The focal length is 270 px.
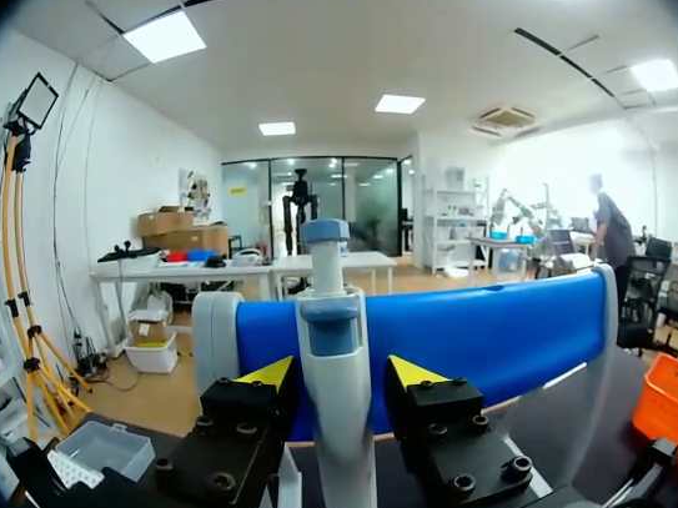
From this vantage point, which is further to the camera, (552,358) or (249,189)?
(249,189)

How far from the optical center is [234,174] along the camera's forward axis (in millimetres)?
5514

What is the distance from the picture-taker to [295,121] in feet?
13.12

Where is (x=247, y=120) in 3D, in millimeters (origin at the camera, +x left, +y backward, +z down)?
(1463, -3707, -2157)

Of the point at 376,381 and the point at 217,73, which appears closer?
the point at 376,381

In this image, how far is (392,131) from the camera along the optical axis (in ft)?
15.05

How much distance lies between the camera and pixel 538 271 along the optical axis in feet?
5.09

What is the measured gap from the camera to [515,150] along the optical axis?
4.34 metres

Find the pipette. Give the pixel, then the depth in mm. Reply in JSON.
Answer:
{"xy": [337, 447], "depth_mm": 78}

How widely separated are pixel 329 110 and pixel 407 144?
6.681 feet

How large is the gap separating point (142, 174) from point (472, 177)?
5.29 metres

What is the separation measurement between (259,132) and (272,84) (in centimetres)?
196.1

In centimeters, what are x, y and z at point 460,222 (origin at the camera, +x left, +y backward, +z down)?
(-217.3, -440.7, -56.9)

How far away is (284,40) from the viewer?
174.5 centimetres

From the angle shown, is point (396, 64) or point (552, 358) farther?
point (396, 64)

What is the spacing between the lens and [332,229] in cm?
8.7

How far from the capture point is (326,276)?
88mm

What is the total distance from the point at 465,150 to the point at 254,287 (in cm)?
446.2
